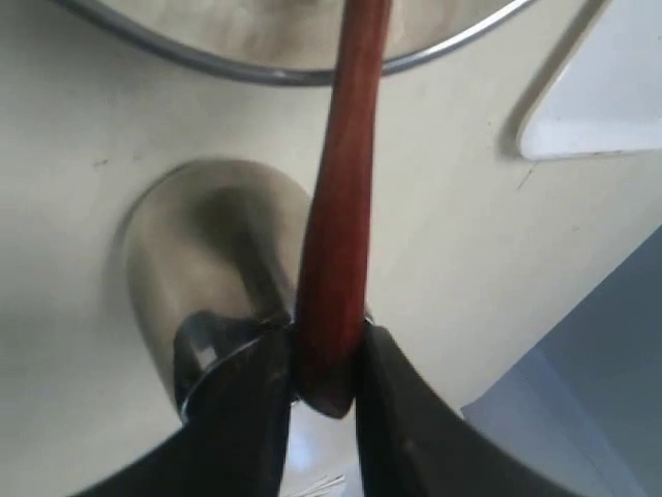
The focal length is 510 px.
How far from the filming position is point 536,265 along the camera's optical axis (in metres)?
0.452

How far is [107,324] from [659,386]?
0.839m

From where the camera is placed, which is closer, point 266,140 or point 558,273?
point 266,140

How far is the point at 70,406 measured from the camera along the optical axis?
0.272 m

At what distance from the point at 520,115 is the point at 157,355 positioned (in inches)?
8.08

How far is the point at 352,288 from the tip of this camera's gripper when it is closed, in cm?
2.7

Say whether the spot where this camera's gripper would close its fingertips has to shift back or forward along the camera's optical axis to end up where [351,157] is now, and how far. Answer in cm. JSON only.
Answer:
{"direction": "back", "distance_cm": 1.9}

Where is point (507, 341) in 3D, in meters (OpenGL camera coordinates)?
(0.211, -0.135, -0.610)

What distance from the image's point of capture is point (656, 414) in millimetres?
796

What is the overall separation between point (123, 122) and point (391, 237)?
0.171m

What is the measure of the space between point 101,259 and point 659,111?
33.4 cm

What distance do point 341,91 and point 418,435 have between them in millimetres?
64

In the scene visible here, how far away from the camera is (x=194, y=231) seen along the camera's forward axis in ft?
0.515

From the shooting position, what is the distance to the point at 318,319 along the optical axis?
0.103 meters

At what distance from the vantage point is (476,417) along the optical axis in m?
0.986

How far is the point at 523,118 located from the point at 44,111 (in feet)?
0.672

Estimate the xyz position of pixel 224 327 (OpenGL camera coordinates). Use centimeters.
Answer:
(-2.9, -2.7, -13.9)

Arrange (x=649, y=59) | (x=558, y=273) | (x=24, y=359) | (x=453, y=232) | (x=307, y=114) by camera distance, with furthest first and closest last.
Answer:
(x=558, y=273) > (x=453, y=232) > (x=649, y=59) > (x=24, y=359) > (x=307, y=114)

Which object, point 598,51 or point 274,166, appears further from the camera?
point 598,51

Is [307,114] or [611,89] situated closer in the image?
[307,114]

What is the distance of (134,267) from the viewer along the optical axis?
16.8cm

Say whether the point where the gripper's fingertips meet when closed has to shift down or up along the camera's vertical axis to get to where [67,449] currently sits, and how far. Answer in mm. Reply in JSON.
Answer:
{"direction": "down", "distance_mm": 101}

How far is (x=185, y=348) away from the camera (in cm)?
14.4

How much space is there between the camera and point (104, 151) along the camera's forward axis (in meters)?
0.165

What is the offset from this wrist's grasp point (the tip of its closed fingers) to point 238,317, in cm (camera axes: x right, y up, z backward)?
(-2.4, 0.7, -1.9)

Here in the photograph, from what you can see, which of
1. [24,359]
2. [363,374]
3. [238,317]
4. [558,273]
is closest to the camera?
[363,374]

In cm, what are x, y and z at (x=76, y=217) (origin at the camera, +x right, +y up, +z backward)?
(-8.9, 0.3, -18.0)
